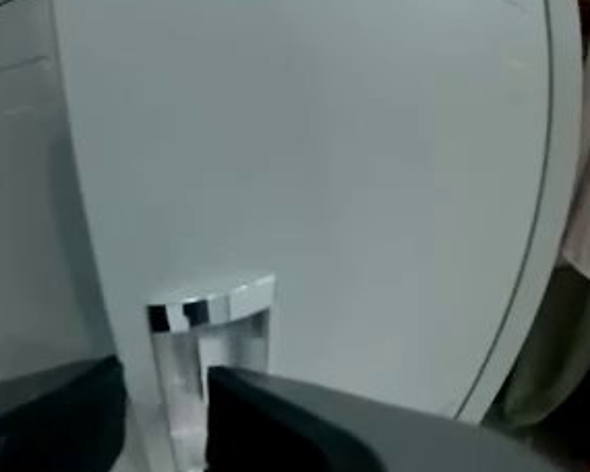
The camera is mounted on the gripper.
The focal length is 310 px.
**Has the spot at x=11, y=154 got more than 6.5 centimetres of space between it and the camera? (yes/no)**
yes

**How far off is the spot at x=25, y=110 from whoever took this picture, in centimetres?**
13.8 centimetres

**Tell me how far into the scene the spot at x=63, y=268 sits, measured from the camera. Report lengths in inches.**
7.4 inches

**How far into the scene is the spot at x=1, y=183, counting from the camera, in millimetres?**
155 millimetres

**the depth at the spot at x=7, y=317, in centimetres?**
20.5 centimetres

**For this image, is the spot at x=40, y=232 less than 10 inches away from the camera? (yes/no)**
yes

